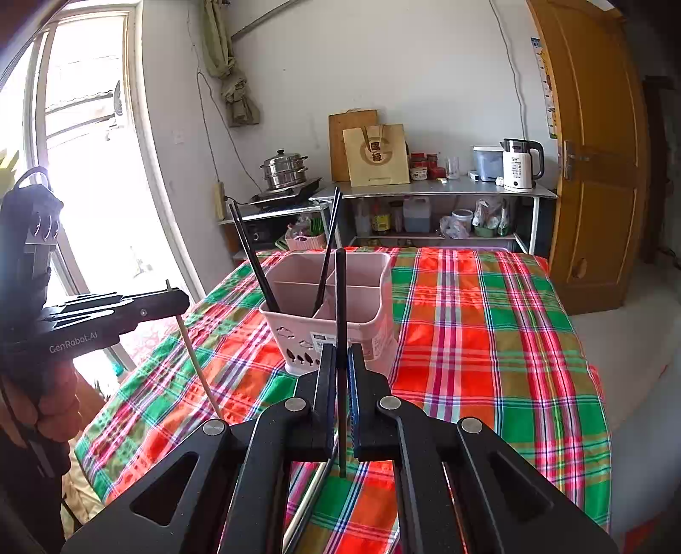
<question>Can you tell how far point (125, 272) is from the camera? Reply in plain English.</question>
<answer>The camera is separated from point (125, 272) by 110 in.</answer>
<question>Is point (539, 392) further away from the camera than point (210, 97)? (yes/no)</question>
<answer>no</answer>
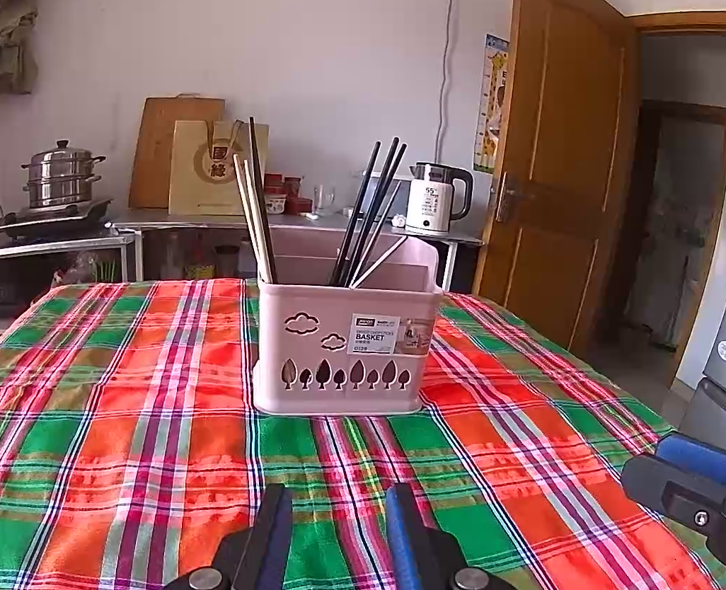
<question>Can you tell how far point (497, 456) is from the camera? Reply in plain English.</question>
<answer>The camera is separated from point (497, 456) by 13 in.</answer>
<question>Is point (356, 550) further away from the camera than point (448, 163)? (yes/no)</question>
<answer>no</answer>
